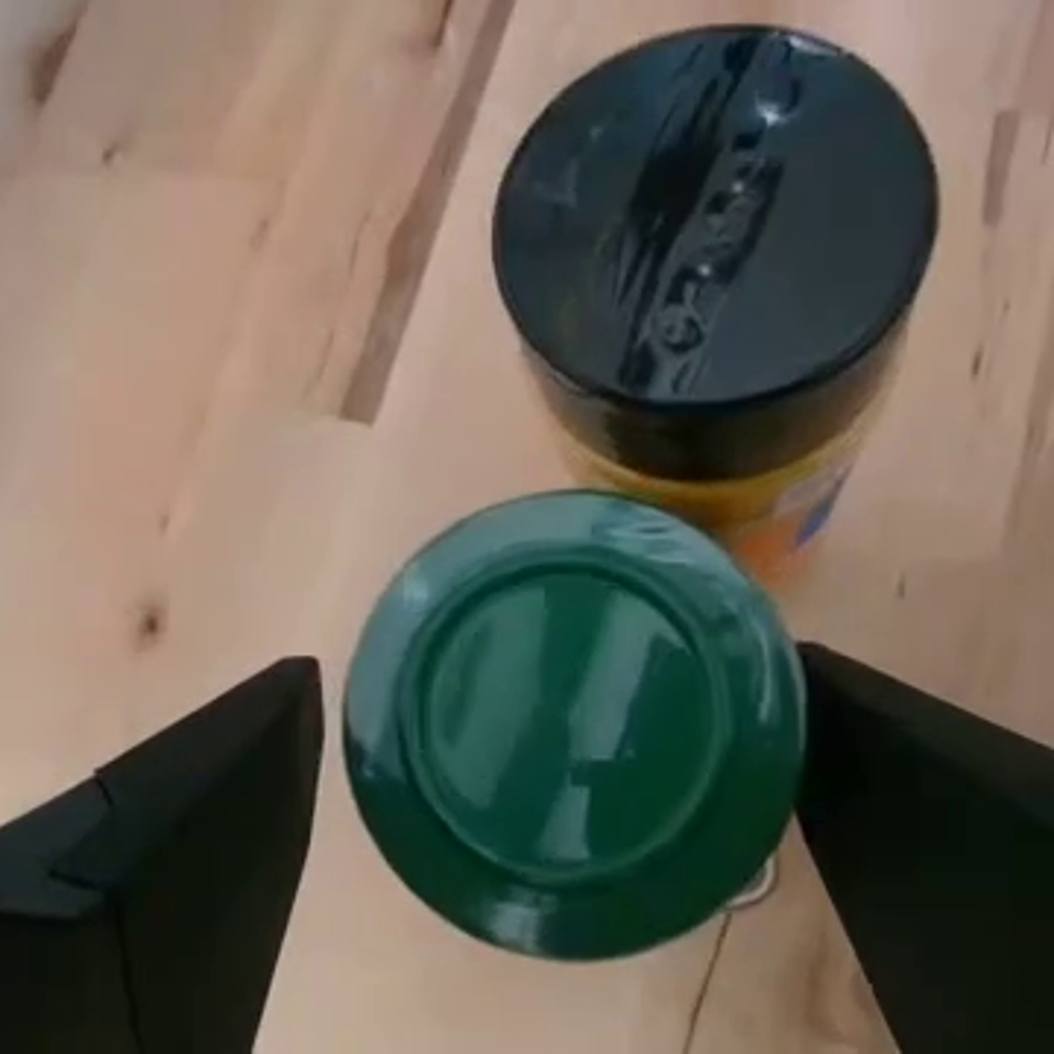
Prompt: Cropping in from just one edge, from which edge, top or bottom, would the green-lidded jar at (575, 721) survive longer than the orange jar at (715, 279)?
(a) top
(b) bottom
Response: (a)

Prompt: Of the left or right border of the picture, which does the orange jar at (715, 279) sit away from?
(a) right
(b) left
Response: (b)

